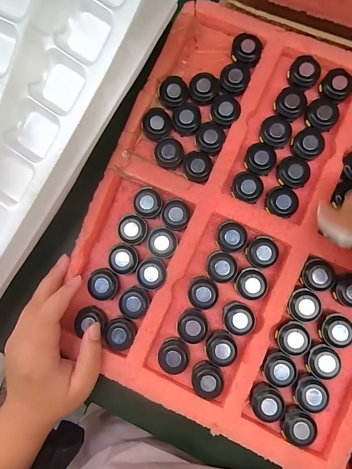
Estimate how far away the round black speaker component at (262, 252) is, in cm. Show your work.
Opposite edges: (245, 252), (278, 252)
Real size ≈ 3.2 cm
Size in pixels = 278 − 245 = 33 px
Focal length ≈ 260 px
Distance from the camera = focal length × real size ÷ size in pixels = 260 × 3.2 ÷ 33 = 25.2 cm
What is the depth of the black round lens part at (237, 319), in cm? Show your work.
Opposite edges: (239, 303), (239, 335)
Real size ≈ 3.1 cm
Size in pixels = 335 − 303 = 32 px
Distance from the camera = focal length × real size ÷ size in pixels = 260 × 3.1 ÷ 32 = 25.2 cm
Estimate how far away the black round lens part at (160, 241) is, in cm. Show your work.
Opposite edges: (162, 227), (162, 258)
Real size ≈ 3.1 cm
Size in pixels = 258 − 227 = 31 px
Distance from the camera = focal length × real size ÷ size in pixels = 260 × 3.1 ÷ 31 = 26.0 cm
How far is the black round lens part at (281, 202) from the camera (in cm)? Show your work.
Opposite edges: (264, 202), (298, 202)
Real size ≈ 3.3 cm
Size in pixels = 298 − 264 = 34 px
Distance from the camera = focal length × real size ÷ size in pixels = 260 × 3.3 ÷ 34 = 25.2 cm
